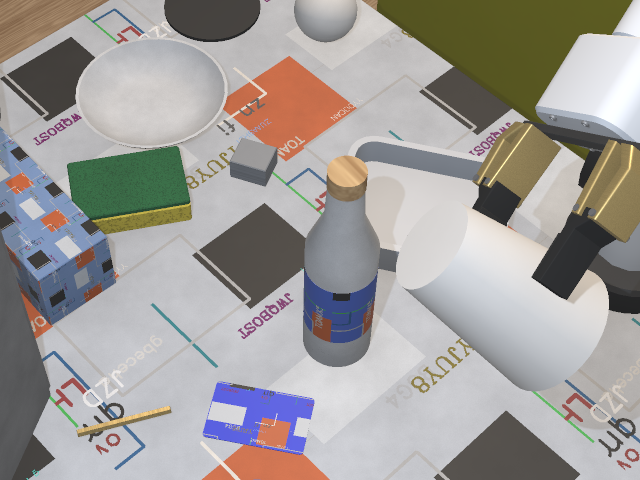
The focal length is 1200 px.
- Looking at this photo, what's the depth of the sponge near column 131, row 189, in centimeters?
- Measured from the camera, the sponge near column 131, row 189 is 111.8 centimeters away.
- Looking at this photo, what's the depth of the block near column 253, row 162, in centimeters?
- Measured from the camera, the block near column 253, row 162 is 115.0 centimeters away.
- Looking at this photo, what's the depth of the bowl near column 151, row 92, in centimeters?
- Measured from the camera, the bowl near column 151, row 92 is 122.9 centimeters away.
- Looking at this photo, what's the depth of pixel column 335, row 164, in centimeters?
- Measured from the camera, pixel column 335, row 164 is 88.2 centimeters away.
- Looking at this photo, what's the depth of pixel column 281, row 300, in centimeters?
- Measured from the camera, pixel column 281, row 300 is 108.7 centimeters away.
- Looking at this photo, what's the depth of pixel column 65, row 101, in centimeters?
- Measured from the camera, pixel column 65, row 101 is 122.4 centimeters away.
- Let me know the depth of pixel column 422, row 203. [centimeters]
- In camera coordinates, pixel column 422, row 203 has a depth of 115.3 centimeters.
- For pixel column 182, row 47 and pixel column 27, row 412, whose distance to the camera is larger?
- Given pixel column 182, row 47 and pixel column 27, row 412, the farther one from the lens is pixel column 182, row 47.
